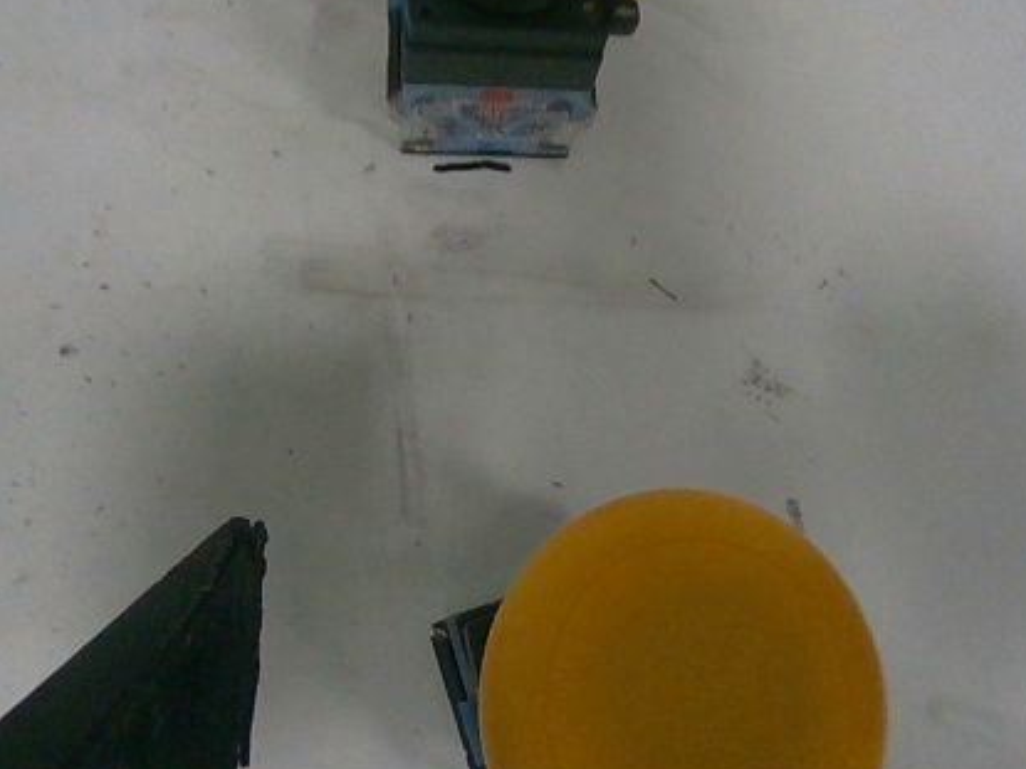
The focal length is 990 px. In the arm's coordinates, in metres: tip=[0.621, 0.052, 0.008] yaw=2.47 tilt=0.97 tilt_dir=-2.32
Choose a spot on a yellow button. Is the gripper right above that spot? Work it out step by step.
Yellow button: at (688, 688)
Where the gripper would land: (625, 521)
Error right in the picture ≈ 0.004 m
Error up in the picture ≈ -0.016 m
Picture right, in the arm's axes = (cos(yaw), sin(yaw)) = (cos(2.47), sin(2.47)) = (-0.783, 0.622)
Picture up, in the arm's axes = (-sin(yaw), cos(yaw)) = (-0.622, -0.783)
Move = error right · picture right + error up · picture up = 0.004 · (-0.783, 0.622) + (-0.016) · (-0.622, -0.783) = (0.007, 0.015) m
New position = tip + move = (0.621, 0.052) + (0.007, 0.015) = (0.628, 0.067) m
Length of the move = √(0.007² + 0.015²) = 0.017 m
Lined up (within 0.02 m)? 0.017 < 0.02, so yes
